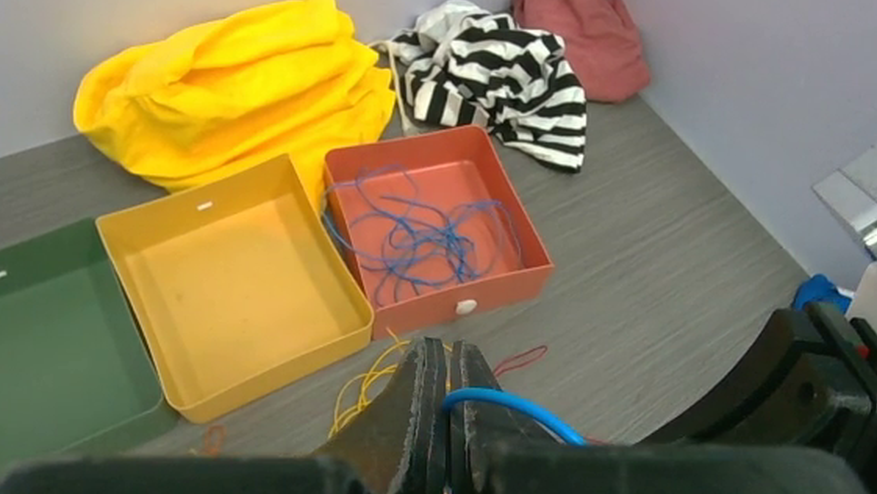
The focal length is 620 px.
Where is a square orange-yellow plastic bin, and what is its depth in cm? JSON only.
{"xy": [247, 304], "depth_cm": 59.2}
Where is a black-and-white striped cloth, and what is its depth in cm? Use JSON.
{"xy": [474, 69], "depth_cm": 71.9}
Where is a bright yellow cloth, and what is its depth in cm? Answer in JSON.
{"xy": [193, 108], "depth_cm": 56.7}
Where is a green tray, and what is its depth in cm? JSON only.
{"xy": [57, 375], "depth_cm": 53.6}
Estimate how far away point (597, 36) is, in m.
0.821
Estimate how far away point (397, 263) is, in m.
0.645
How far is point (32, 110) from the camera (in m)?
0.615
